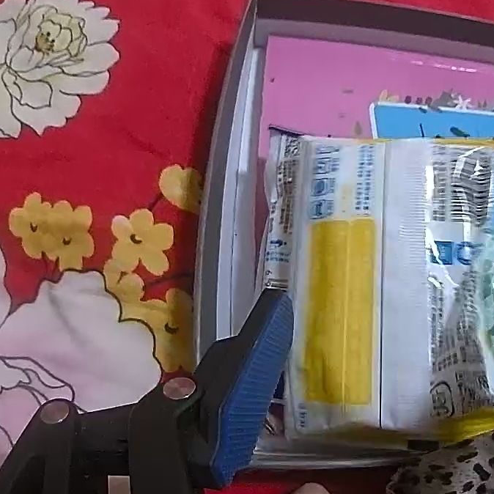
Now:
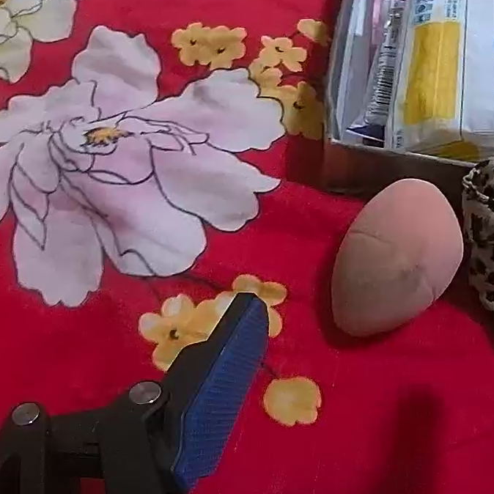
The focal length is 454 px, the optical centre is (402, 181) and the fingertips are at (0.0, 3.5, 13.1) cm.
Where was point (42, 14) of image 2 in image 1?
out of view
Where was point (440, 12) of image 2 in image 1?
[347, 199]
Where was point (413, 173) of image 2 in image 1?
[323, 479]
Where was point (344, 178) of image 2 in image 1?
[244, 485]
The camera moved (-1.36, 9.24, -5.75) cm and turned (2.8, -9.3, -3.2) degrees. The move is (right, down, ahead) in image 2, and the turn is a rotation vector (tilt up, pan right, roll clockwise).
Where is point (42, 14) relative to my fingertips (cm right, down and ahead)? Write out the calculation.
In image 1: out of view, so can't triangulate
Depth by eye ≈ 19.2 cm
Right of the camera ≈ -21.4 cm
Down from the camera ≈ -10.0 cm
Offset = (right, down, depth) − fingertips = (-21.4, -10.0, 19.2) − (0.0, 3.5, 13.1) = (-21.4, -13.5, 6.1) cm
Between the fingers? no
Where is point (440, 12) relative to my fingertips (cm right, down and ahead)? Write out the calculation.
In image 1: (347, 199)
Lens distortion: small
Without the rotation = (347, 199) rotated by (-2.8, 9.3, 3.2) degrees = (419, 220)
Disparity in y = 220 − 12 = 208 px
Pixels from centre = 220 − 181 = 39 px
Depth = (focal length × move down − pixels from centre × move ahead) / disparity = (454 × 9.24 − 39 × (-5.75)) / 208 = (4194.96 − (-224.25)) / 208 = 4419.21 / 208 = 21.2 cm
Right of the camera ≈ 1.9 cm
Down from the camera ≈ -8.3 cm
Offset = (right, down, depth) − fingertips = (1.9, -8.3, 21.2) − (0.0, 3.5, 13.1) = (1.9, -11.8, 8.1) cm
Between the fingers? no
